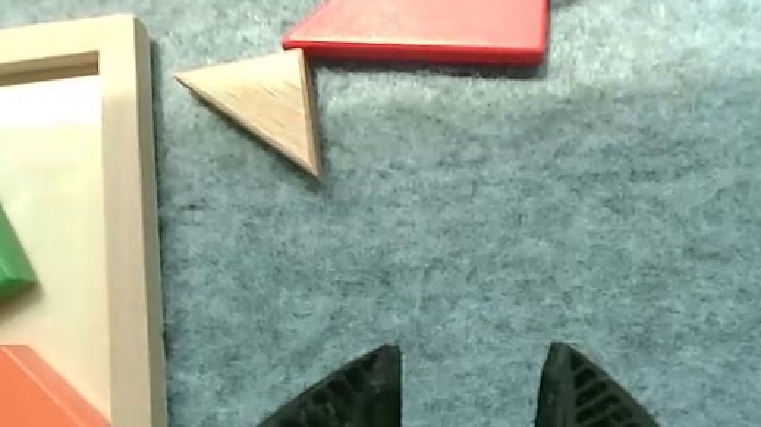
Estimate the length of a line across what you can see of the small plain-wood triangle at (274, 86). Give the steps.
Actual span ≈ 2.4 cm
Edge pixels: (246, 129), (300, 50)
Span in pixels = √((300 − 246)² + (129 − 50)²) = 96 px
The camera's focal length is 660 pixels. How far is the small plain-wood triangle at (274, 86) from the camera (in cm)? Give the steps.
Depth = focal length × actual span ÷ span in pixels = 660 × 2.4 ÷ 96 = 16.5 cm
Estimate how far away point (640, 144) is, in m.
0.172
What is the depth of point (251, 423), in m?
0.166
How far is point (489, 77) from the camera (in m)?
0.176
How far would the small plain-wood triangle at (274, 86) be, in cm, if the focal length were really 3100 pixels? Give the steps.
Depth = focal length × actual span ÷ span in pixels = 3100 × 2.4 ÷ 96 = 77.5 cm
